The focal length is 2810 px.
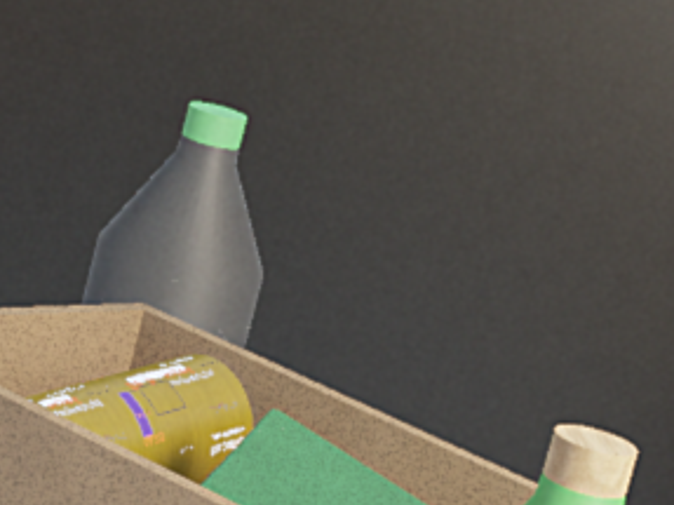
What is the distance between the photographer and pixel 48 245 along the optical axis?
2.029 m

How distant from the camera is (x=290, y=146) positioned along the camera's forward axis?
2000mm

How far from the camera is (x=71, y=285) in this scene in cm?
203.3

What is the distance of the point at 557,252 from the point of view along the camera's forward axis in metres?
1.995

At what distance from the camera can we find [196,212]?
1437 mm

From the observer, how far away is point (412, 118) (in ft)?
6.521

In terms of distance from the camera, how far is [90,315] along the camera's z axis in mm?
1358
